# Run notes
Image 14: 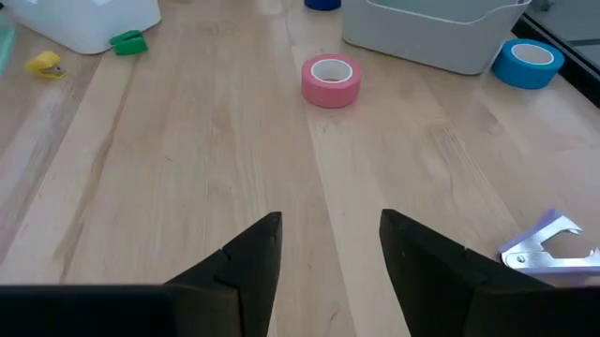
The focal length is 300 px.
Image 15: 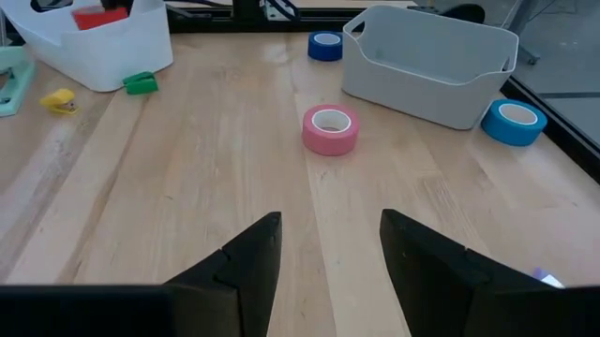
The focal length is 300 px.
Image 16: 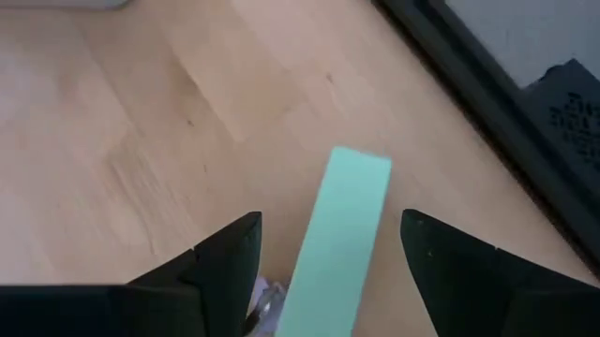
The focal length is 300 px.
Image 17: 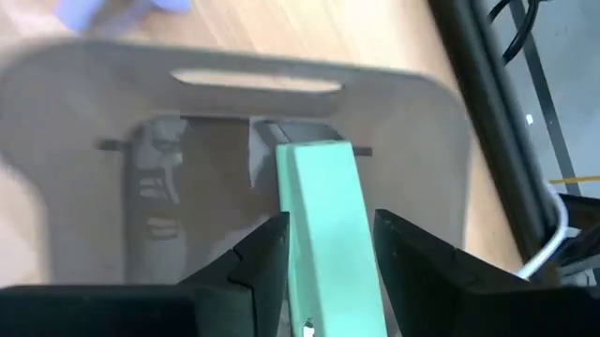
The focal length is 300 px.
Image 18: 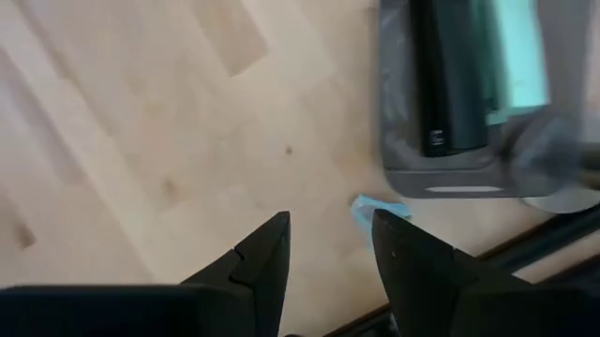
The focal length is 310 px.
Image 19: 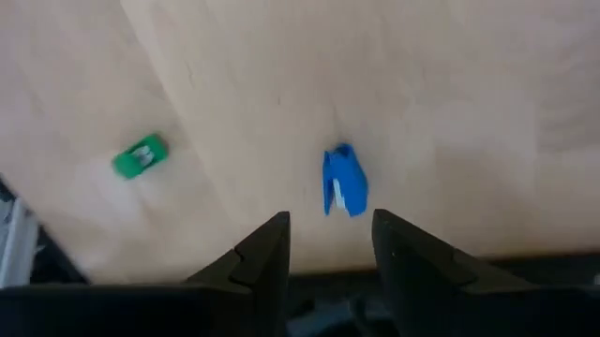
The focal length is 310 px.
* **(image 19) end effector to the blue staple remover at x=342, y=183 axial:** 5.7 cm
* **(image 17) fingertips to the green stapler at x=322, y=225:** 0.7 cm
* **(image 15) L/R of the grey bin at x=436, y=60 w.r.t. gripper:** Right
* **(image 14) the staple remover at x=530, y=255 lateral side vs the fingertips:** Right
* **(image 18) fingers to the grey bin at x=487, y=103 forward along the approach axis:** 14.7 cm
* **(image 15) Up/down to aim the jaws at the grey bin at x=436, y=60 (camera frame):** Up
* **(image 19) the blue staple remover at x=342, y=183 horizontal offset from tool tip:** Right: 1.2 cm
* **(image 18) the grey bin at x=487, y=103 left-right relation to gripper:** Right
